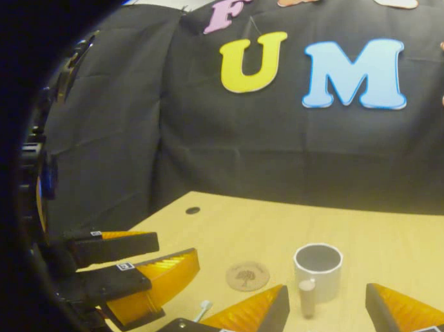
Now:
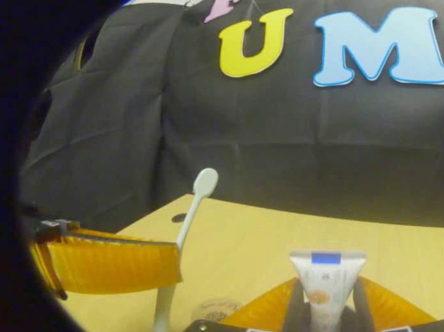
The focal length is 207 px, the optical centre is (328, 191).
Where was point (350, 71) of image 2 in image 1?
[330, 96]
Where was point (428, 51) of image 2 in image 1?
[390, 82]
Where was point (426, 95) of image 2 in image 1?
[385, 117]
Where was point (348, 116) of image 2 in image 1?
[327, 131]
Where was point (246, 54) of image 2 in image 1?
[245, 72]
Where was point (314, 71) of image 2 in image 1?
[303, 94]
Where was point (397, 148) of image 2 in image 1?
[362, 155]
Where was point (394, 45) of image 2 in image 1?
[365, 76]
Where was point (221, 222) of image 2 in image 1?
[233, 210]
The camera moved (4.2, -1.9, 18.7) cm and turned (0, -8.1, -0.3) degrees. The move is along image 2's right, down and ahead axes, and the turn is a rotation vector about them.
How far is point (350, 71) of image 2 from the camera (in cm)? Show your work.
Match in image 1: (330, 96)
Lens distortion: too large to triangulate
Depth ≈ 43.9 cm
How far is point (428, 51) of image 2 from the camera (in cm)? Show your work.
Match in image 1: (390, 82)
Lens distortion: too large to triangulate
Depth ≈ 34.2 cm
